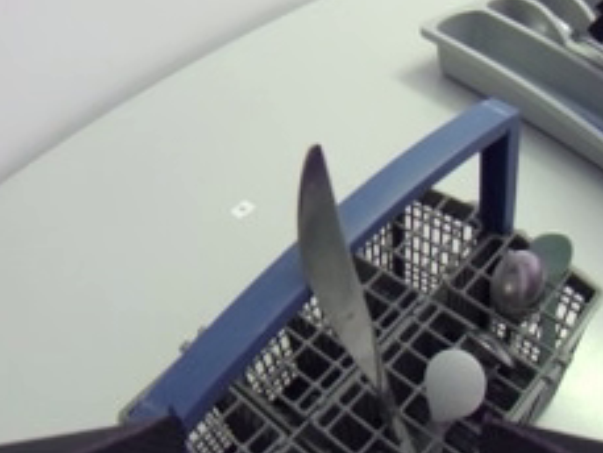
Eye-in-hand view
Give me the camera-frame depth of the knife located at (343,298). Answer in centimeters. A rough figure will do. 20 centimeters
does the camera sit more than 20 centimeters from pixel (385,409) Yes
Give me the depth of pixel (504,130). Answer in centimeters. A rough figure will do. 25 centimeters
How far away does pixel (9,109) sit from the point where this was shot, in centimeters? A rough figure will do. 61 centimeters
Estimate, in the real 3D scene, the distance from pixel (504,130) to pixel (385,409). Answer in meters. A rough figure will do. 0.13 meters
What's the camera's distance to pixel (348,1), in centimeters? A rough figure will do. 79 centimeters
